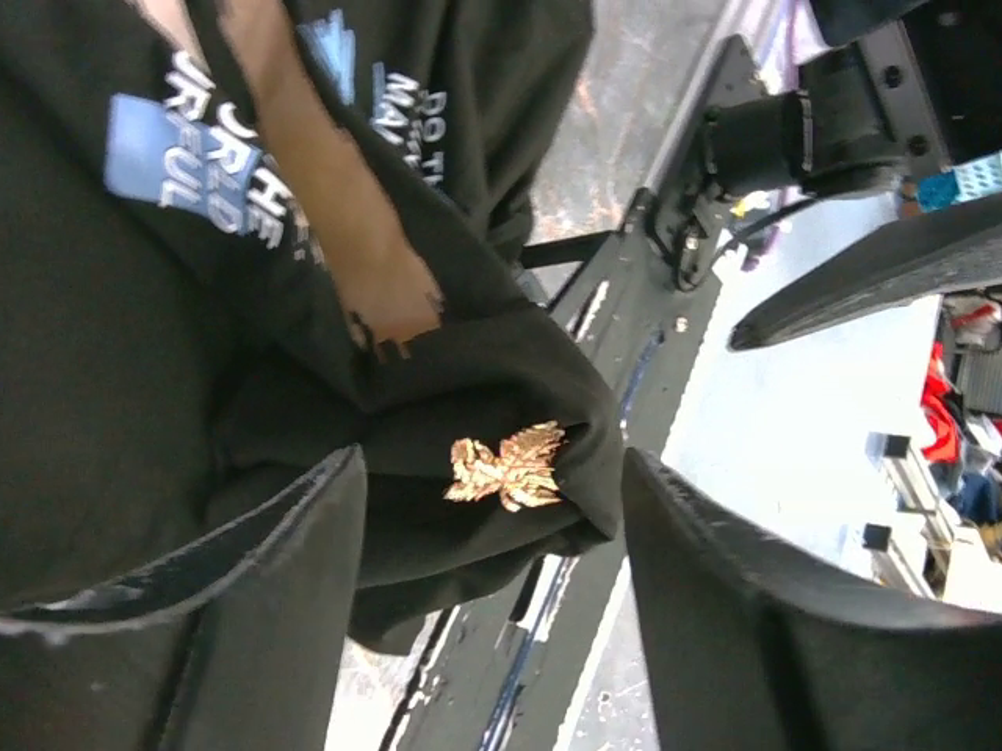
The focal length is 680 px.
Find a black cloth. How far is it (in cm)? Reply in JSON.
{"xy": [93, 352], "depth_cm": 22.3}
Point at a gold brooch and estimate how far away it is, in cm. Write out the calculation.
Position in the image: (512, 473)
Endpoints: (500, 445), (513, 511)
Apparent size = sqrt((513 - 500)^2 + (511 - 445)^2) = 67 px
True size: about 2.2 cm
Distance from the camera = focal length * true size / apparent size = 680 * 2.2 / 67 = 22.3 cm
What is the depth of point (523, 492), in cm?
21.8
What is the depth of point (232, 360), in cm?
24.7
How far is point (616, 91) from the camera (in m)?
0.419
